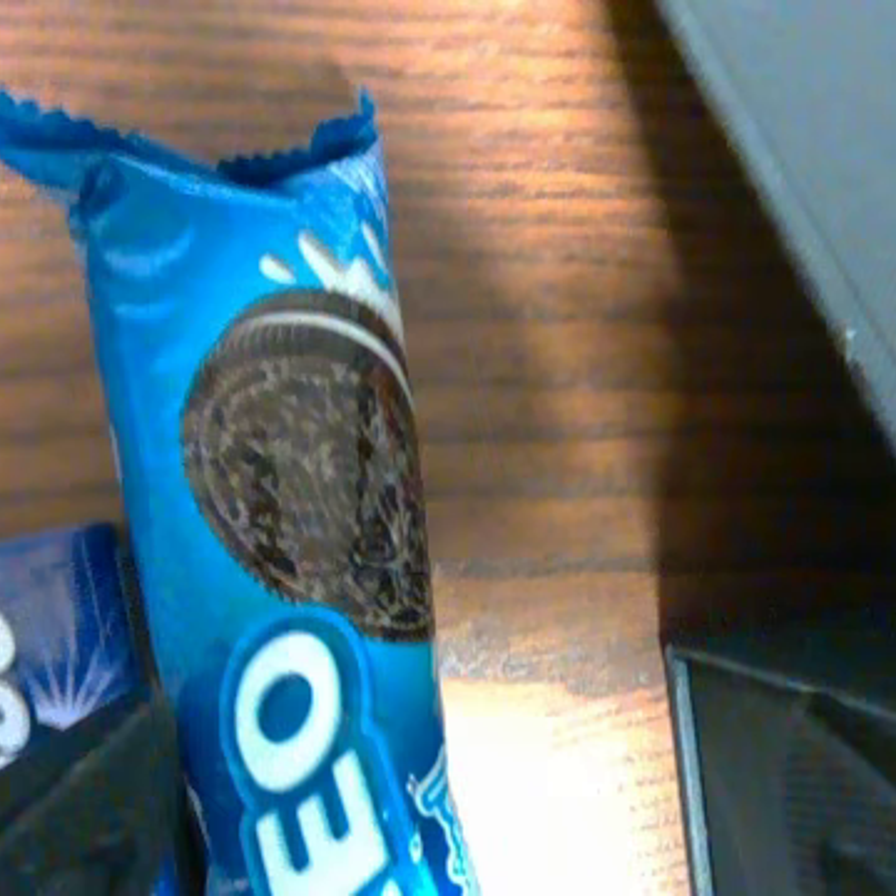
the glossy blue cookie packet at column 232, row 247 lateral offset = 28 millimetres to the left
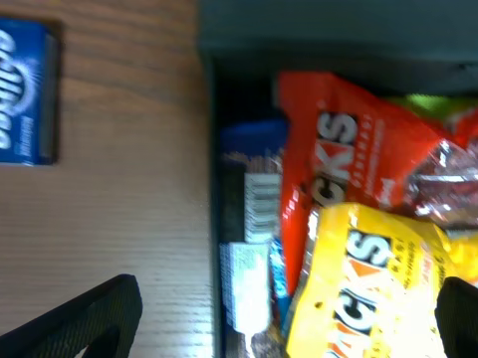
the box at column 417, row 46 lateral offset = 60 millimetres to the right
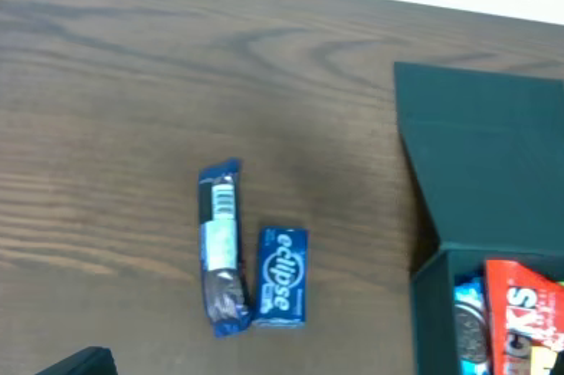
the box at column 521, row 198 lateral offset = 162 millimetres to the right
